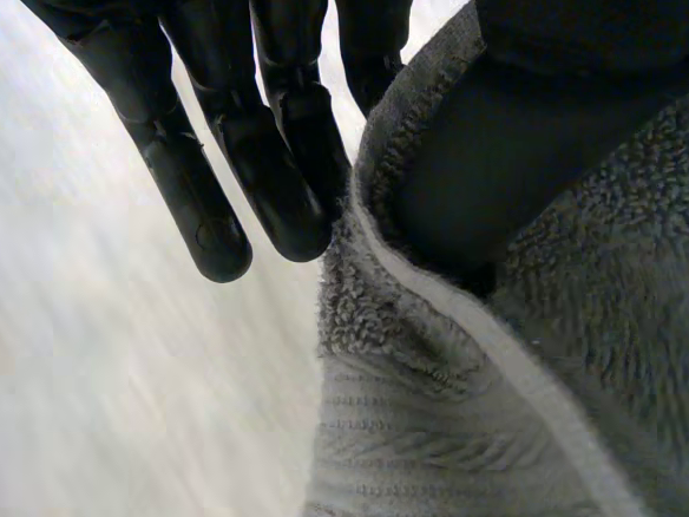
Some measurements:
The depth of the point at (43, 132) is 53.2 centimetres.
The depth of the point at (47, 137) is 53.1 centimetres.
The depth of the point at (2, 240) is 48.2 centimetres.
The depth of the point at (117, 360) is 47.7 centimetres.
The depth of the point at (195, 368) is 49.7 centimetres.
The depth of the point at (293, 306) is 55.3 centimetres.
